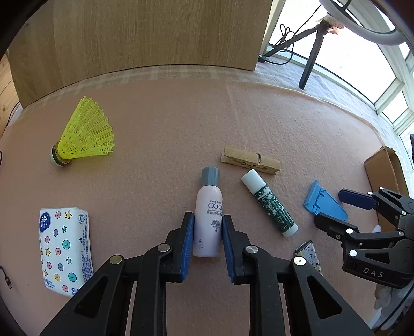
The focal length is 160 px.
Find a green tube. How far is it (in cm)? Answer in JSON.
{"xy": [269, 203], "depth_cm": 12.8}
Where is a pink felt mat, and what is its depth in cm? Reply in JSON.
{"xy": [167, 116], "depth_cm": 16.7}
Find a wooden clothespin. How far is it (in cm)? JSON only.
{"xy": [250, 160], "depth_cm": 14.4}
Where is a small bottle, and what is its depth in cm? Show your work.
Position in the image: (208, 220)
Endpoints: (194, 211), (222, 212)
Size in pixels = √((222 − 194)² + (212 − 211)²) = 28 px
True size ≈ 2.1 cm
Distance from the camera = focal length × true size ÷ size in pixels = 160 × 2.1 ÷ 28 = 12.0 cm
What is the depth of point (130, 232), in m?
0.114
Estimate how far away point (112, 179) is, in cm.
12.9
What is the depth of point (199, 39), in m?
0.187
